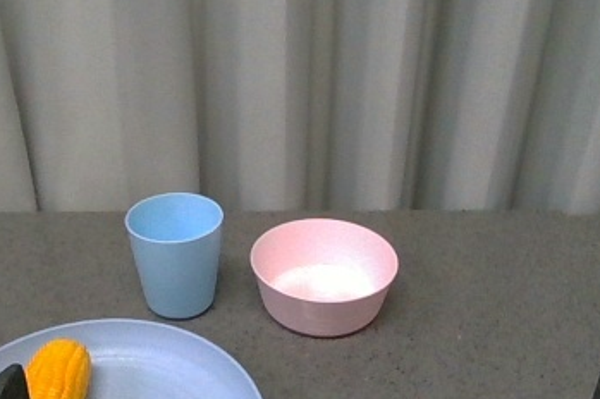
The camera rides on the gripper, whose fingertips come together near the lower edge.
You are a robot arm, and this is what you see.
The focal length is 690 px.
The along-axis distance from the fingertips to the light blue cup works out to 36.5 centimetres.
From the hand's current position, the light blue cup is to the left.
